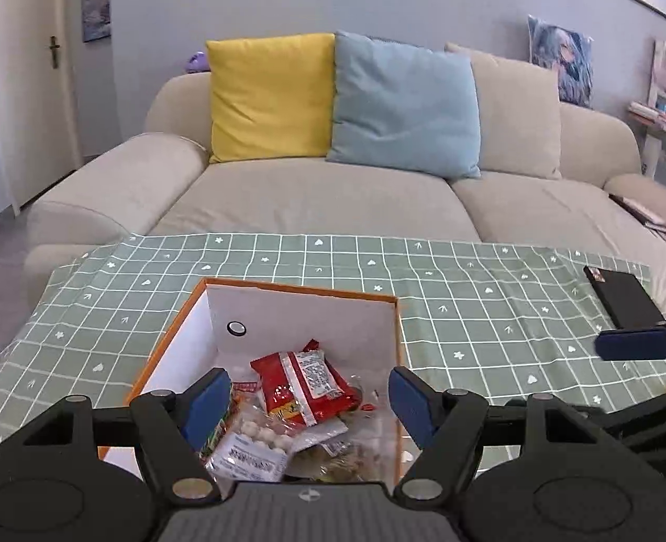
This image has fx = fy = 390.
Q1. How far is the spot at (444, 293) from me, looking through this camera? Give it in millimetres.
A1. 609 millimetres

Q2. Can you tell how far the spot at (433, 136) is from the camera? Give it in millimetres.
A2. 1030 millimetres

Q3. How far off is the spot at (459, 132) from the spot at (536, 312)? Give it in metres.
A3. 0.654 metres

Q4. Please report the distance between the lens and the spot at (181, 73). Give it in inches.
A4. 50.8 inches

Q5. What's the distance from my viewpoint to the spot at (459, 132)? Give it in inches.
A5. 40.7 inches

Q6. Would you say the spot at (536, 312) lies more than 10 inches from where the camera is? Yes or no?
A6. Yes

